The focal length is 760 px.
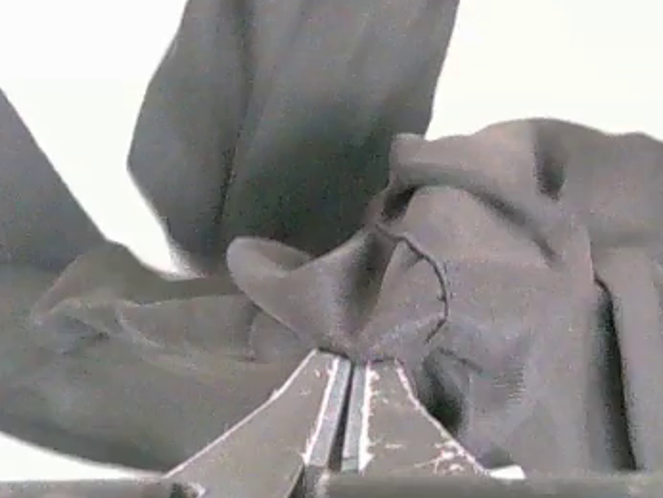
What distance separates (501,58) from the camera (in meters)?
0.452

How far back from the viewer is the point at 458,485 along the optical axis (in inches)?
1.33

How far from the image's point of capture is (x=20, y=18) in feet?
1.154

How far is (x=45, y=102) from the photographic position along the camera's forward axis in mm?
362

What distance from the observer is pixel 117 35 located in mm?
369

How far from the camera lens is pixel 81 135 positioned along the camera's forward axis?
0.371 m

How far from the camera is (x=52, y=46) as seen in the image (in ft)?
1.178

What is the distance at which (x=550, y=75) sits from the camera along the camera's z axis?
18.44 inches

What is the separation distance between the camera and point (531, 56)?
46.1cm
